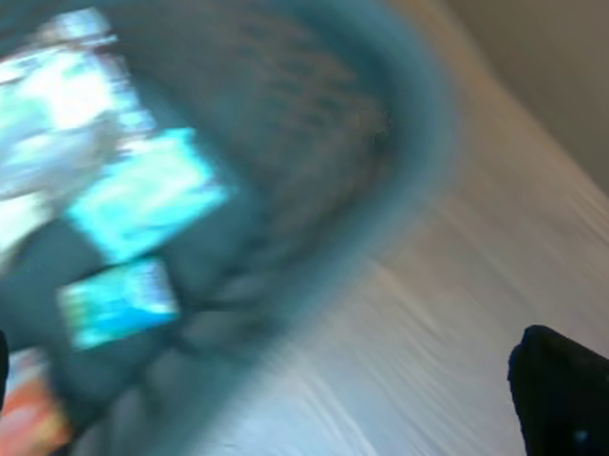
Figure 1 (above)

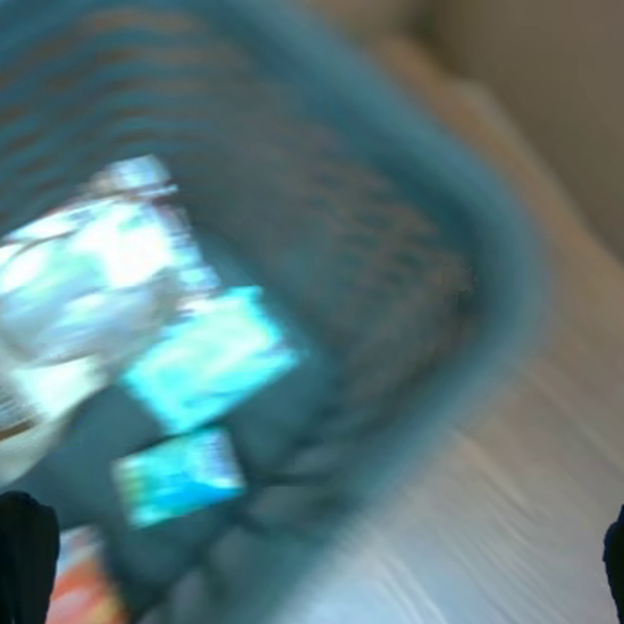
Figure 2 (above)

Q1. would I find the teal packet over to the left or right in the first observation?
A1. left

